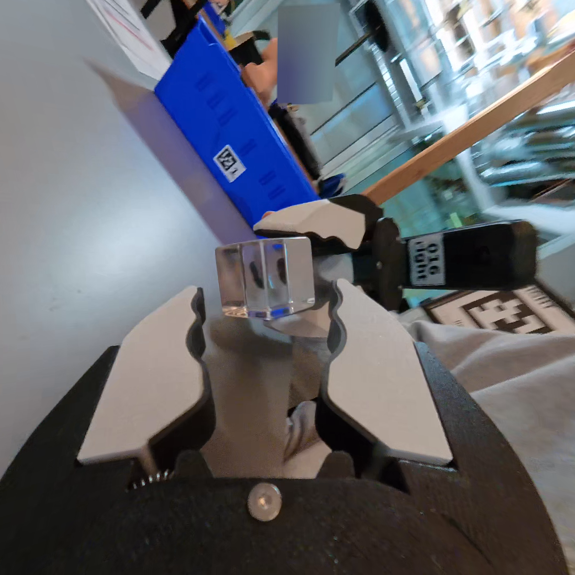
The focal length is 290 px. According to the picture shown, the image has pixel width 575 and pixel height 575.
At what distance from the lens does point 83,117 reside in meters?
0.220

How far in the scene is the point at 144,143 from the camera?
291 millimetres

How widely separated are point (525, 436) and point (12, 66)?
1.548 feet

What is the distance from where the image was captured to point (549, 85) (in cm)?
245.9

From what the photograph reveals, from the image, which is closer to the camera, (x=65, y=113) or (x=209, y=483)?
(x=209, y=483)

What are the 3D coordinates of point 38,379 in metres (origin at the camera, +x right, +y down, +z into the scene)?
(-0.096, 0.036, 0.101)

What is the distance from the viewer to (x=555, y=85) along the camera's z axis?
2453mm

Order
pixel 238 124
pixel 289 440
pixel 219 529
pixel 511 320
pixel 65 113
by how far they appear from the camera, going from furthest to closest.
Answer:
pixel 511 320 > pixel 238 124 > pixel 289 440 > pixel 65 113 > pixel 219 529

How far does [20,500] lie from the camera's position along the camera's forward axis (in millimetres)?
48

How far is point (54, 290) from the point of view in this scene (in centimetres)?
12.6

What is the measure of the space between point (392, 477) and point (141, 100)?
43.1 centimetres

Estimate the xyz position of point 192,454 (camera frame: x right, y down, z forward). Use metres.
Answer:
(-0.020, 0.035, 0.057)

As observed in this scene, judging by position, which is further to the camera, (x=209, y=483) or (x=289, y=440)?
(x=289, y=440)

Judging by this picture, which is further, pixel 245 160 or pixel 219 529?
pixel 245 160

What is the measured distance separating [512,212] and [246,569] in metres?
4.615

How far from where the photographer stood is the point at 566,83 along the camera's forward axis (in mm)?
2443

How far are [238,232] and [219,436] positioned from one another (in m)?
0.280

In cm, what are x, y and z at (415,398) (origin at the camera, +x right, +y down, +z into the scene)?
(3.2, 2.8, 7.3)

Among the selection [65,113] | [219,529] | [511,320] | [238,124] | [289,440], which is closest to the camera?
[219,529]

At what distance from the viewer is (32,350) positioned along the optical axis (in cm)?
10.5

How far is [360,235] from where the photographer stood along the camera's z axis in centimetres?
20.9

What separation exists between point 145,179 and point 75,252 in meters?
0.130
